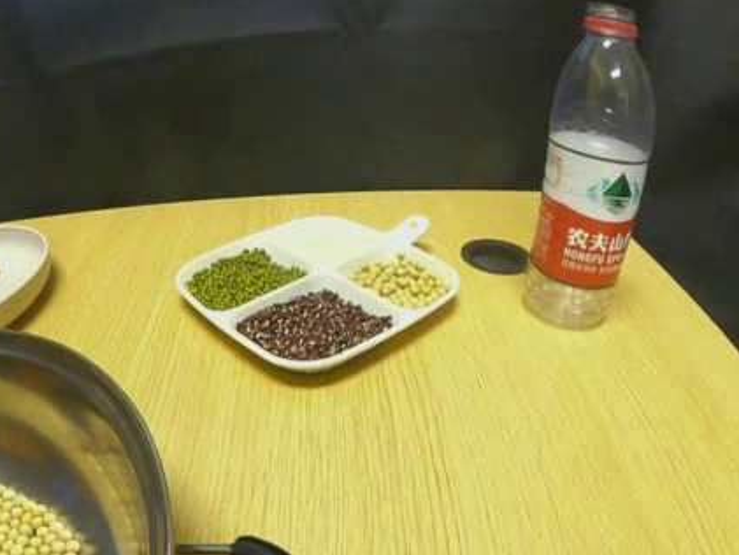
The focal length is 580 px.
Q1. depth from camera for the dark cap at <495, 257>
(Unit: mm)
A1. 445 millimetres

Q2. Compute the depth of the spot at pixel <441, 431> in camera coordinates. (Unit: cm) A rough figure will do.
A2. 27 centimetres

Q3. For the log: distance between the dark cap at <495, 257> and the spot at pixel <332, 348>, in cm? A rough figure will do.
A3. 19 centimetres

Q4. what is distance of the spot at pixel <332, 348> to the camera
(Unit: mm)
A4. 311 millimetres

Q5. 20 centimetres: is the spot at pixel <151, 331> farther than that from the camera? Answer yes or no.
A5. yes

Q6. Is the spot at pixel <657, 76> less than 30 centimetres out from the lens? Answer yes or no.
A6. no

